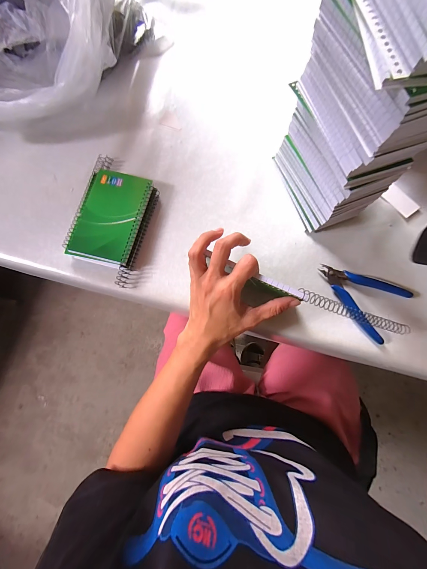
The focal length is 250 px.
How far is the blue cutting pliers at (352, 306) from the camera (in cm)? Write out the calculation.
Edges: (321, 264), (382, 344)
Real size across the line of sight: about 13.7 cm
Apparent size = sqrt((382 - 321)^2 + (344 - 264)^2) = 101 px
Depth = focal length * real size / apparent size = 250 * 13.7 / 101 = 33.9 cm
